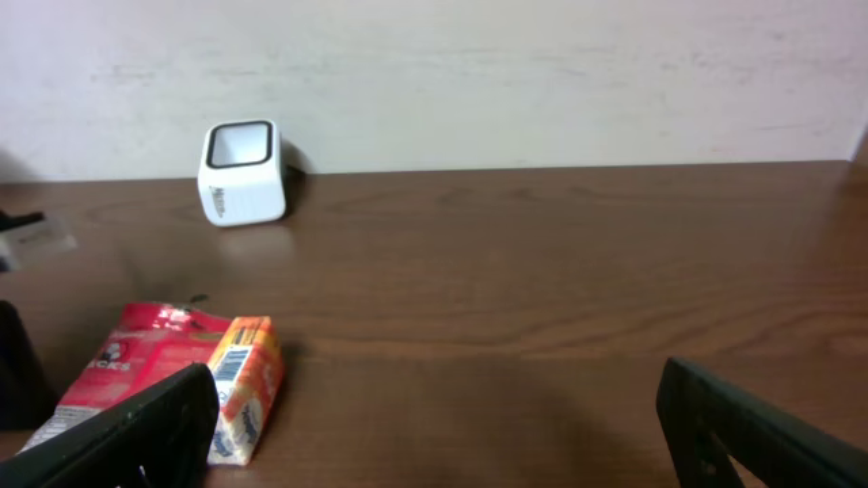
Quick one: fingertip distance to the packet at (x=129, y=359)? 27.3 centimetres
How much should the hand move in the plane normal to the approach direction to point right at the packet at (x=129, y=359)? 19.6 centimetres to the left, 11.5 centimetres down
